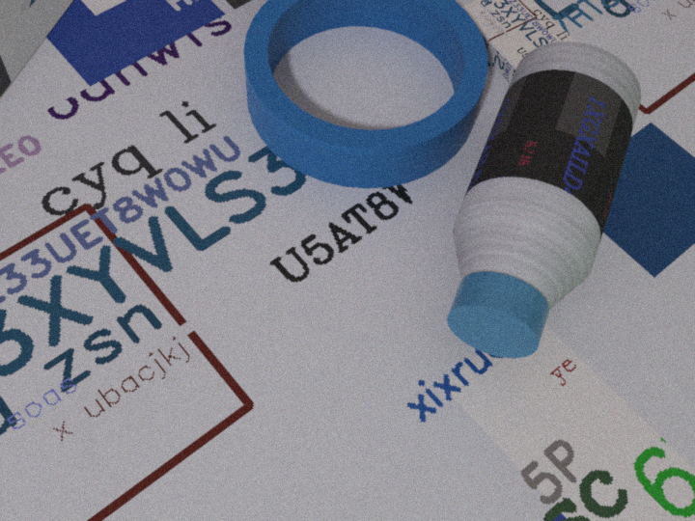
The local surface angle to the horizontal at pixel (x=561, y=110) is 8 deg.
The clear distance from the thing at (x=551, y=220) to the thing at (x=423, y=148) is 0.9 cm.
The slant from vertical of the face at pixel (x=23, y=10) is 0 deg.
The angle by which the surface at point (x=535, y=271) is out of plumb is 56 deg.
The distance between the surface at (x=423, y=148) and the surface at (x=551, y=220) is 6.5 cm.
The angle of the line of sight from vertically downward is 31 deg.
